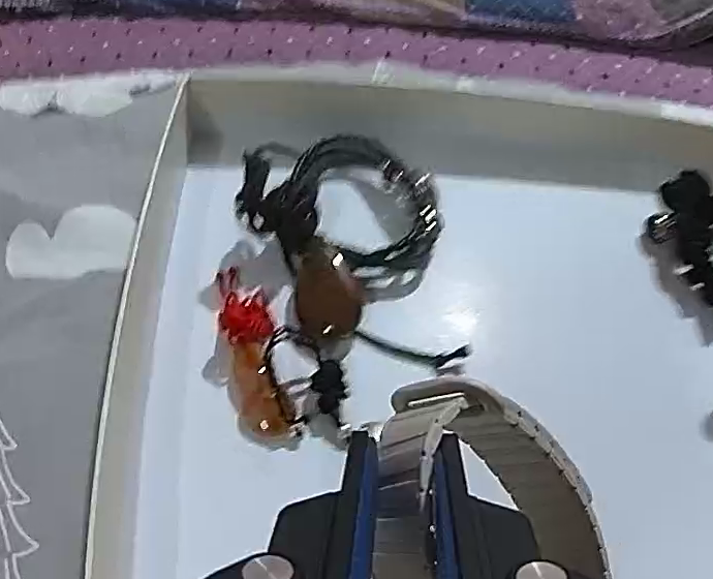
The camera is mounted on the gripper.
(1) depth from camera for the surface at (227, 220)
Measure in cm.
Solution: 25.6 centimetres from the camera.
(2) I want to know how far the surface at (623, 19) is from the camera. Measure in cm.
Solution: Around 85.6 centimetres.
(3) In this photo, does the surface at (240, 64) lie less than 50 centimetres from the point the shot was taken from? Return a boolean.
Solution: false
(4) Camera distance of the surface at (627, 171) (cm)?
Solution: Looks like 29.1 centimetres.
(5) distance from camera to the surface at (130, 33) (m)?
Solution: Its depth is about 0.812 metres.
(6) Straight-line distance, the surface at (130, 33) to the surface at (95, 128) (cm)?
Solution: Best guess: 63.3 centimetres.
